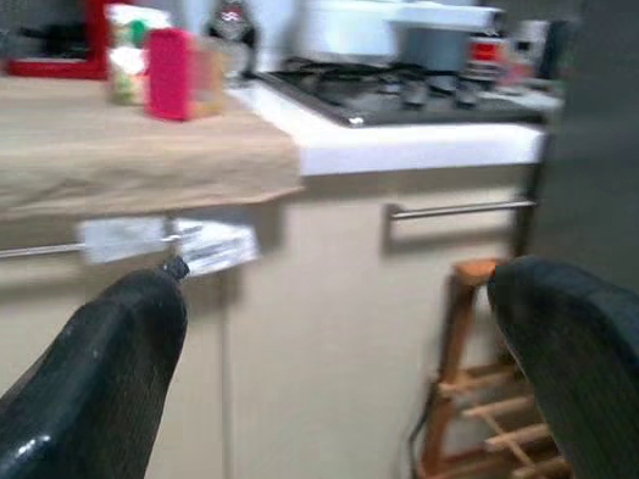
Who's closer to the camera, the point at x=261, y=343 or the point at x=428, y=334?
point at x=261, y=343
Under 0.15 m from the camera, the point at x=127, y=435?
yes
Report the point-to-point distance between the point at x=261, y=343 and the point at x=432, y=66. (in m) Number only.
0.609
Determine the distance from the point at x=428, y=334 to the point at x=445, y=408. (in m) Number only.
0.117
